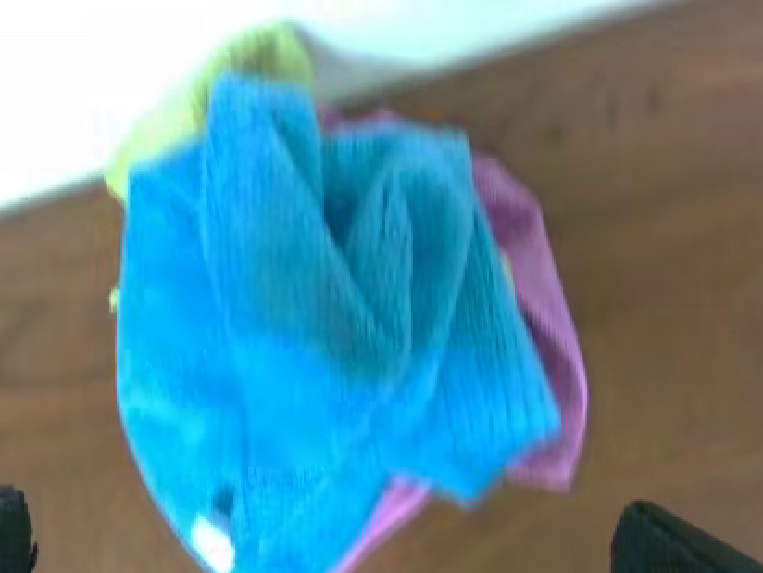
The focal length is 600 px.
The arm's lateral step to align the jaws with the yellow-green cloth @ (263, 54) is 2.8 cm to the left.
Relative to the gripper, the purple cloth @ (543, 468) is on the right.
To bring the jaws onto the yellow-green cloth @ (263, 54) vertically in the wrist view, the gripper should travel 6.9 cm up.
The remaining forward travel before the fingers are even with the purple cloth @ (543, 468) is 13.4 cm.
